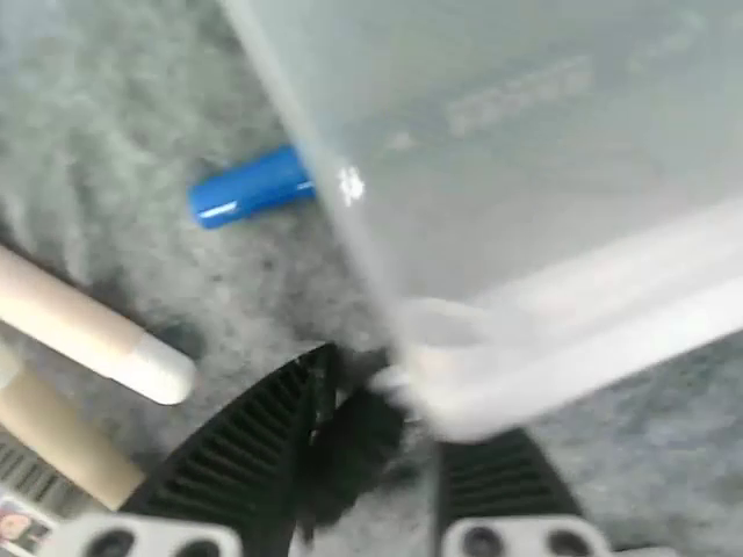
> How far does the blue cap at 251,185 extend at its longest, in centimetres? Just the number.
2.6
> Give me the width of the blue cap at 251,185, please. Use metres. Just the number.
0.011
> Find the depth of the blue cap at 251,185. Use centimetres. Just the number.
11.1
